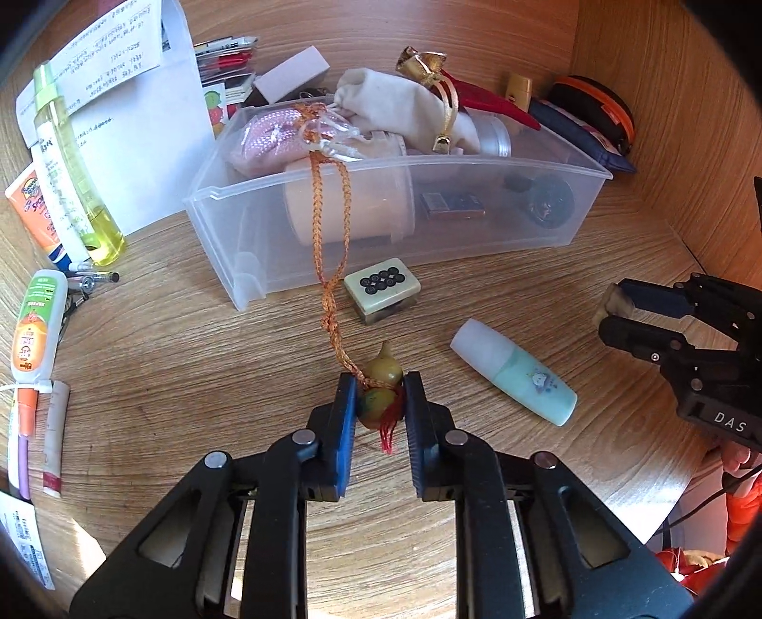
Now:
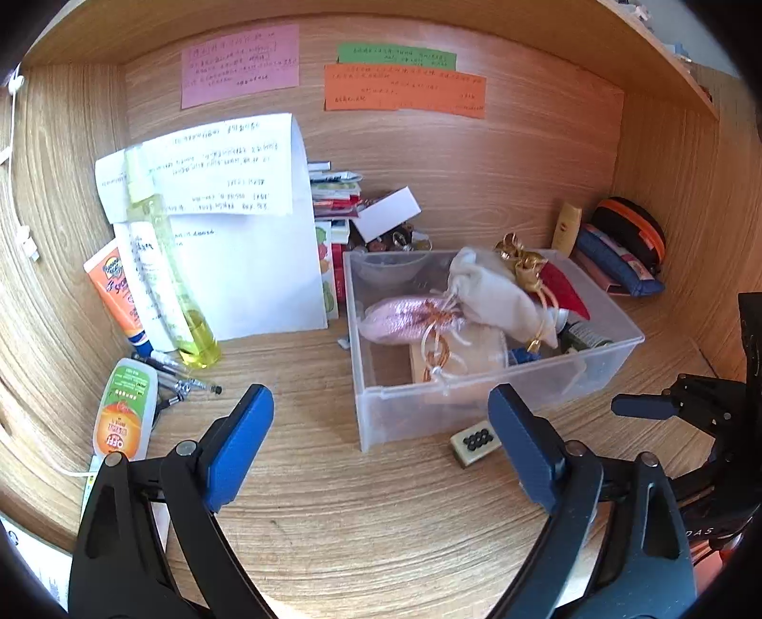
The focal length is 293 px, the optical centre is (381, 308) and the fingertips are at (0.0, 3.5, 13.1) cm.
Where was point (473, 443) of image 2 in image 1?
[374, 284]
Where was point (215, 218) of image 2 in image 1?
[108, 102]
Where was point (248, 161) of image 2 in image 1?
[127, 32]
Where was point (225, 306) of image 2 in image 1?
[129, 196]
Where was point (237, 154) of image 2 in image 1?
[118, 31]
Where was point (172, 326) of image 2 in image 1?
[75, 222]
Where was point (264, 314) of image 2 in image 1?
[163, 192]
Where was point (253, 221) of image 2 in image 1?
[142, 94]
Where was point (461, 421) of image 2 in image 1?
[362, 259]
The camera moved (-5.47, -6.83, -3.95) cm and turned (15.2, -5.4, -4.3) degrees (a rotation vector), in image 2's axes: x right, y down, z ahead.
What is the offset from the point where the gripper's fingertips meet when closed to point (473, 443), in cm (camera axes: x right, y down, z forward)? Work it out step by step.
Same point in image 1: (374, 284)
Lens distortion: too large to triangulate
Depth: about 18.5 cm
Right of the camera: about 6.5 cm
Down from the camera: about 9.6 cm
Offset = (right, down, depth) - fingertips = (6.5, 9.6, 18.5) - (0.0, 3.5, 13.1) = (6.5, 6.1, 5.4) cm
Between the fingers? no
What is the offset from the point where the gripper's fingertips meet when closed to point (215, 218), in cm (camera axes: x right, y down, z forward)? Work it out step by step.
Same point in image 1: (108, 102)
Lens distortion: too large to triangulate
Depth: about 21.4 cm
Right of the camera: about -14.3 cm
Down from the camera: about -7.7 cm
Offset = (right, down, depth) - fingertips = (-14.3, -7.7, 21.4) - (0.0, 3.5, 13.1) = (-14.3, -11.2, 8.3) cm
Between the fingers? no
